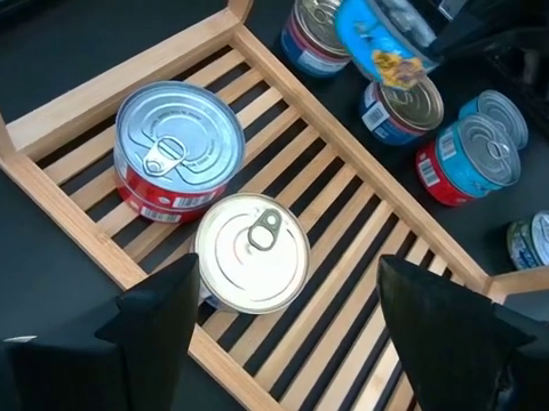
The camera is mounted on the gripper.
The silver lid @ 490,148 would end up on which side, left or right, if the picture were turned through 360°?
right

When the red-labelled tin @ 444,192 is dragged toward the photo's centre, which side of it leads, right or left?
left

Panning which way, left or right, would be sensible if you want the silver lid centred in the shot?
right

